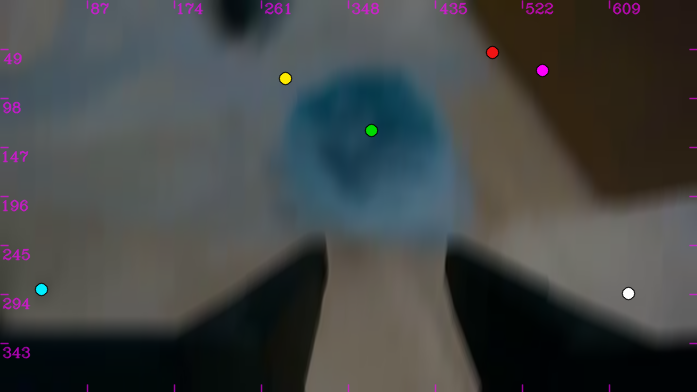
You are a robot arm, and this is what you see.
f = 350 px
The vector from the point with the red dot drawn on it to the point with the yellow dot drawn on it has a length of 20.7 centimeters.
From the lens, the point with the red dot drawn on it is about 35.0 centimeters away.
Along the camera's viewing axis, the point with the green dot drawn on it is 31.1 centimeters out.
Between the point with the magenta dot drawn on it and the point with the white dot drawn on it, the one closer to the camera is the point with the magenta dot drawn on it.
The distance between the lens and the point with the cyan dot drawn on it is 22.7 centimeters.
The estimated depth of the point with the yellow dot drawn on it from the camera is 30.7 centimeters.
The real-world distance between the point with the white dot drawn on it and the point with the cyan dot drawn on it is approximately 49.4 centimeters.
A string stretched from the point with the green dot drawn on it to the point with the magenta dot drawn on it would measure 15.6 centimeters.
